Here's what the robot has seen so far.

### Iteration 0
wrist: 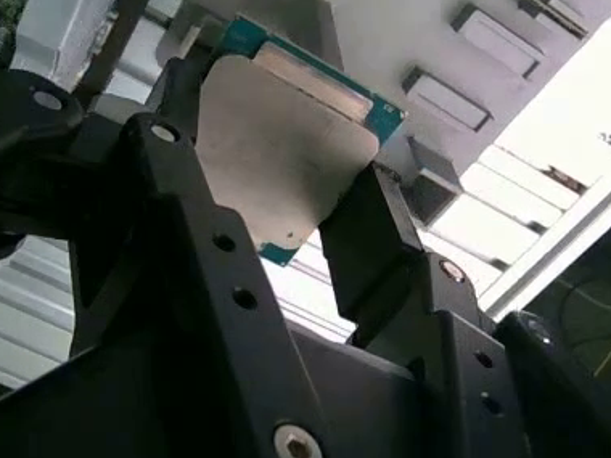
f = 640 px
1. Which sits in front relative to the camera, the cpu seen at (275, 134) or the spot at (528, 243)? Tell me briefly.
The closer one is the cpu seen at (275, 134).

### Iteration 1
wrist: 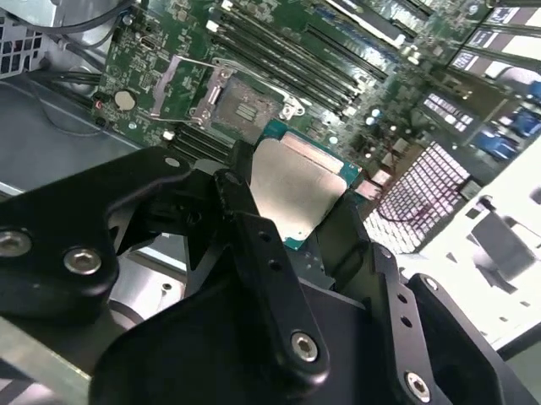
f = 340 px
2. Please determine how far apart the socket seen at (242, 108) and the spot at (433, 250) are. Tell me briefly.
That's roughly 22.0 centimeters.
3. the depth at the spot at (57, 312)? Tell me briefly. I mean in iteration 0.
Depth: 51.7 centimeters.

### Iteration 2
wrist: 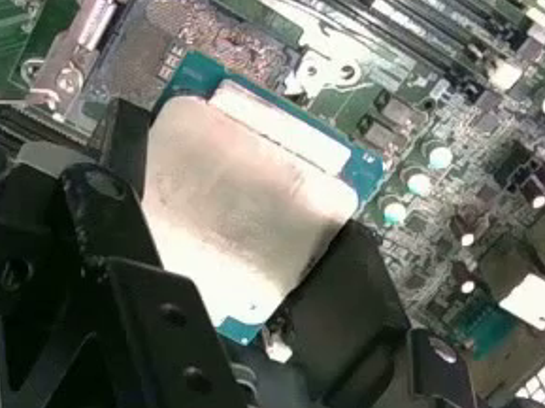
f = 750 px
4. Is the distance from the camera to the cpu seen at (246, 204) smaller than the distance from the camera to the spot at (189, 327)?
no
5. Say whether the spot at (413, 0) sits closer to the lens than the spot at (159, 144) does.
no
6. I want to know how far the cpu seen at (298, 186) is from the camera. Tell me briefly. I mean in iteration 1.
14.8 centimeters.
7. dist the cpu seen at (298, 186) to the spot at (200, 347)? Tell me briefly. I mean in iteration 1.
About 9.5 centimeters apart.
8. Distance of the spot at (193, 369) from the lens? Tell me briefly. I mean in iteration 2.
Maybe 8.1 centimeters.
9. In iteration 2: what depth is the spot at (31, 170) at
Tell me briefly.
Approximately 11.7 centimeters.
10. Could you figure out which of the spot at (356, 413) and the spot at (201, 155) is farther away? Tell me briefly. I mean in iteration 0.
The spot at (201, 155), I'd say.
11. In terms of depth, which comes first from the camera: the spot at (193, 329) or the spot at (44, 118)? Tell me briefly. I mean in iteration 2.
The spot at (193, 329) is closest.
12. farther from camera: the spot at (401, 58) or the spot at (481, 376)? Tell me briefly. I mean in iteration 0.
I think the spot at (401, 58).
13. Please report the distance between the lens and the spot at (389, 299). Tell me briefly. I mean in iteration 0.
Approximately 13.0 centimeters.
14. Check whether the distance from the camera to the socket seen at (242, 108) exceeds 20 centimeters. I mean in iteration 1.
yes
